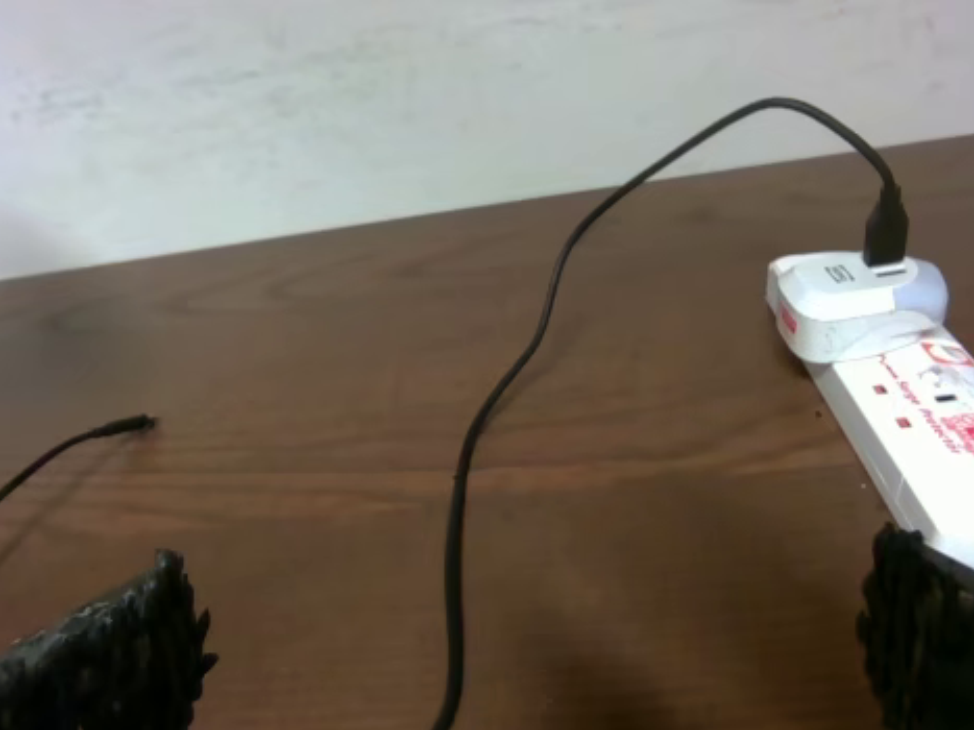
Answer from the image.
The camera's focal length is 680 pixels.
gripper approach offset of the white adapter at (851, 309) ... 21.4 cm
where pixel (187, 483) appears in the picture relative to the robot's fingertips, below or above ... Above
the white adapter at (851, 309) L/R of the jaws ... Right
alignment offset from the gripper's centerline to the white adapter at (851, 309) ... 14.9 cm to the right, 2.8 cm down
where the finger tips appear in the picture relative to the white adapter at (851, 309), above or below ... Below
